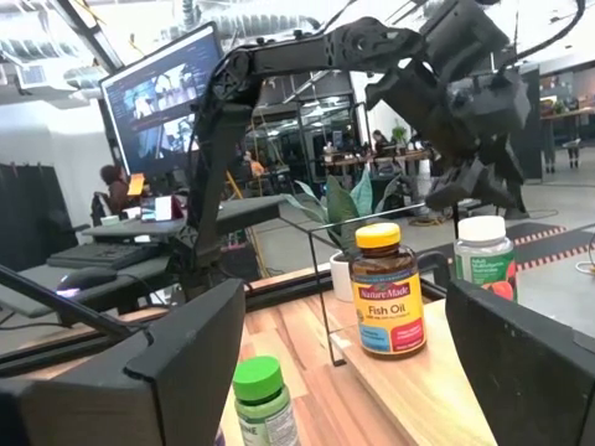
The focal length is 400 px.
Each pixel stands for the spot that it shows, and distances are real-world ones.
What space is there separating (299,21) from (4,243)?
12.057 ft

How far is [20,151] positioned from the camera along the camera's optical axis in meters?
4.263

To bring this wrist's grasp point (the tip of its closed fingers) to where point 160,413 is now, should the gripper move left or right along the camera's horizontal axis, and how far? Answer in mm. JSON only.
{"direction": "left", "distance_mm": 35}

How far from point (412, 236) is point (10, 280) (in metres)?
3.311

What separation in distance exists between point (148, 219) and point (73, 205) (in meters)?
3.780

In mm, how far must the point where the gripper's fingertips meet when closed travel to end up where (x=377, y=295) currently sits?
306

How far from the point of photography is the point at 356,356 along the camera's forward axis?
0.441 meters

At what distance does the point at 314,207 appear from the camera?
72.1 cm

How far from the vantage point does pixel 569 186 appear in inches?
164.76

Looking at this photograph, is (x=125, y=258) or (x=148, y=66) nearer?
(x=125, y=258)

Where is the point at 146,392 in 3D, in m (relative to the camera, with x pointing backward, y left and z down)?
(-0.057, 0.021, 0.024)

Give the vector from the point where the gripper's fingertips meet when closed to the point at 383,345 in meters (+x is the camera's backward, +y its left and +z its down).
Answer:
(-0.303, -0.074, 0.107)

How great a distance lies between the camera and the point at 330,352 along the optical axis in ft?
1.781

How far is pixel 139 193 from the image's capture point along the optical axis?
4.706ft

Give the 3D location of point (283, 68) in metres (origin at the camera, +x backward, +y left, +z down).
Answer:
(-0.519, 0.018, -0.198)

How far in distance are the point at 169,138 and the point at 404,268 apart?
41.49 inches

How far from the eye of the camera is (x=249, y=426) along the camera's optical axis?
1.120ft

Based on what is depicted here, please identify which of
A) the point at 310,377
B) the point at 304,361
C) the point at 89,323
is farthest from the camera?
the point at 89,323

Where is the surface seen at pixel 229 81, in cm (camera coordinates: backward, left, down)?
(-56.7, 9.4, -19.8)

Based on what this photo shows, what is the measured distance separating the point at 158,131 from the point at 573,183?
449.7cm

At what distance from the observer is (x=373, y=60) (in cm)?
43.7

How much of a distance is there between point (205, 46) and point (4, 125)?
4.159 metres

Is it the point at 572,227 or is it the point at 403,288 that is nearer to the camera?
the point at 403,288

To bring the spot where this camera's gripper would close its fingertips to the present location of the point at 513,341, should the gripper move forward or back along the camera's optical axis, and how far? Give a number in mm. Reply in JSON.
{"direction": "back", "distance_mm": 33}

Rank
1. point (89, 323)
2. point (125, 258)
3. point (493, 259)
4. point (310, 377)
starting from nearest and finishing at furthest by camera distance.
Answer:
point (493, 259), point (310, 377), point (89, 323), point (125, 258)

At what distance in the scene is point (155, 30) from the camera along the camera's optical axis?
13.164ft
